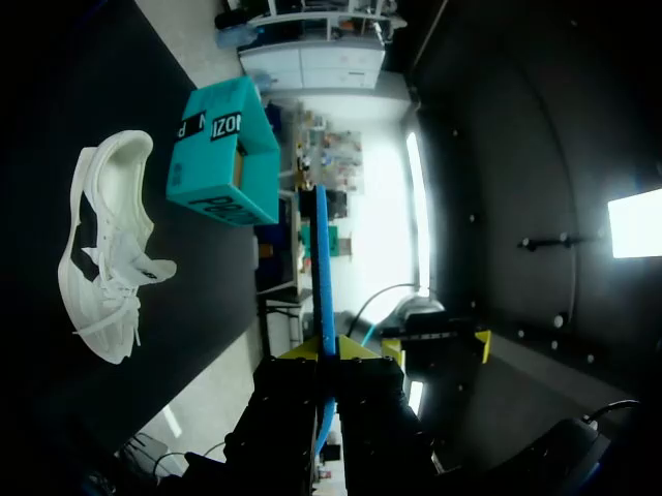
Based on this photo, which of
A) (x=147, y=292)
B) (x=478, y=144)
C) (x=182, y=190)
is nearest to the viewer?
(x=147, y=292)

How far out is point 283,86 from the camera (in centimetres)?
248.9

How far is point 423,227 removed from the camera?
2897 millimetres

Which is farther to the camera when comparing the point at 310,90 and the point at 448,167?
the point at 448,167

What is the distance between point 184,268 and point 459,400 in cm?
432.8

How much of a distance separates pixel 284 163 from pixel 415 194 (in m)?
2.022

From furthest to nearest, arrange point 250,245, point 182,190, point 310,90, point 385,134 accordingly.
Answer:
point 385,134, point 310,90, point 250,245, point 182,190

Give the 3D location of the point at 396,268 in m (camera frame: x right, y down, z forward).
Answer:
(0.987, 0.228, 3.195)

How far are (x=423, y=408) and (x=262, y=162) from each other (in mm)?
4202

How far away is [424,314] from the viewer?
0.953ft

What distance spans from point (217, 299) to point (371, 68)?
324.6 centimetres

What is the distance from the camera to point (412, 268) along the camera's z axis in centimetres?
323.1

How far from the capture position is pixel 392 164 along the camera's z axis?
333.4 cm

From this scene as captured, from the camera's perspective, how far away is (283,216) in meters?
2.727

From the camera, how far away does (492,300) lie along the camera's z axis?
2.310 meters

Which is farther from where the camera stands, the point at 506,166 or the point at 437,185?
the point at 437,185

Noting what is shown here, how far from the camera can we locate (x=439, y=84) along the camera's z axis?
8.112ft

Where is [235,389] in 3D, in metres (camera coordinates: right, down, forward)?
(-1.042, 1.477, 1.868)

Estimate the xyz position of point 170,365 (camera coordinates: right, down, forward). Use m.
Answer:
(-0.318, 0.222, 0.300)

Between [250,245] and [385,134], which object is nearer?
[250,245]

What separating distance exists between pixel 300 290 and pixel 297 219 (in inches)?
34.55

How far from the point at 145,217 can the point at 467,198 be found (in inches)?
142.86

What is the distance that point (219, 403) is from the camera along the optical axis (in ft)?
4.859
